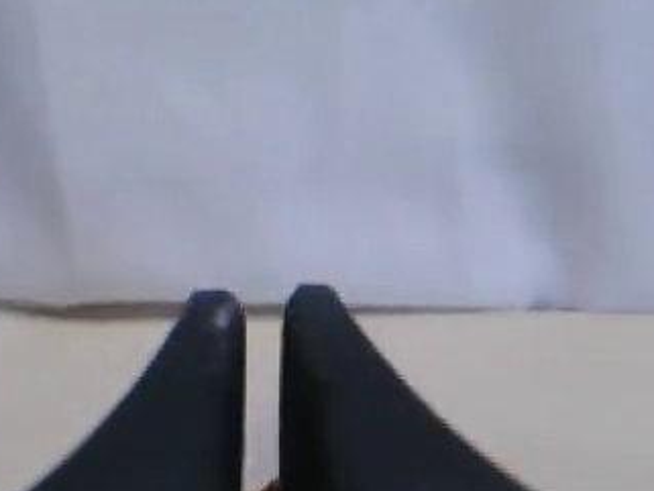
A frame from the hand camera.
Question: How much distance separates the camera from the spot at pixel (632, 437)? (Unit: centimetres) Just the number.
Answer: 59.6

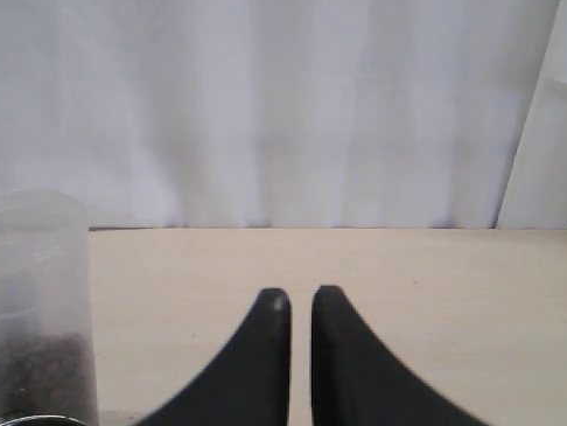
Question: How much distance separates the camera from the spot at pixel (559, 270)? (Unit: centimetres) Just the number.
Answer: 66.3

